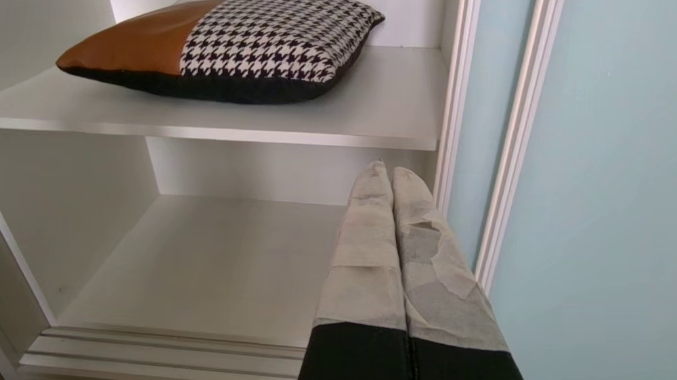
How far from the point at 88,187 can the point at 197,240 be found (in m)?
0.279

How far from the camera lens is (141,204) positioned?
4.038 ft

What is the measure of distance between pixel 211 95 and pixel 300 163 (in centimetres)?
53.5

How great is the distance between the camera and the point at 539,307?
636 mm

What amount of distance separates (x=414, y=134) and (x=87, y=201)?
2.608ft

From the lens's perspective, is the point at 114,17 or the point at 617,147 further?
the point at 114,17

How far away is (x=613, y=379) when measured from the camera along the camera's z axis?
0.707m

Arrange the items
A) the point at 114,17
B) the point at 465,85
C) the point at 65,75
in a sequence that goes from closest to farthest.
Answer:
the point at 465,85, the point at 65,75, the point at 114,17

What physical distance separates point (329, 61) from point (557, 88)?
0.284 meters

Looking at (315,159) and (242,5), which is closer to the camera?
(242,5)

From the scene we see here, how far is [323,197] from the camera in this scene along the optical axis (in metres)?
1.224

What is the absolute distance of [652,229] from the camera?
0.541 m

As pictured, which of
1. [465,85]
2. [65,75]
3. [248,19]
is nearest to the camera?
[465,85]

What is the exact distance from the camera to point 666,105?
17.89 inches

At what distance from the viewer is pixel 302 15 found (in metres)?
0.693

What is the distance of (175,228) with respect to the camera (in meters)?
1.182

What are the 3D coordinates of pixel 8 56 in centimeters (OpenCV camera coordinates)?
(-56.1, -22.7, 75.7)

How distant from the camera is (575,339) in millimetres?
664

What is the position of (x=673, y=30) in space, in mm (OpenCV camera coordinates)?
(324, -155, 414)

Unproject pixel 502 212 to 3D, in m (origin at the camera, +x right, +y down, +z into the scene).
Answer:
(0.208, 0.029, 0.546)

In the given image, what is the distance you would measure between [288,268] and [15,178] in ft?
1.851

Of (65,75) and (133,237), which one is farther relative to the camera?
(133,237)

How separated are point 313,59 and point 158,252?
2.430ft
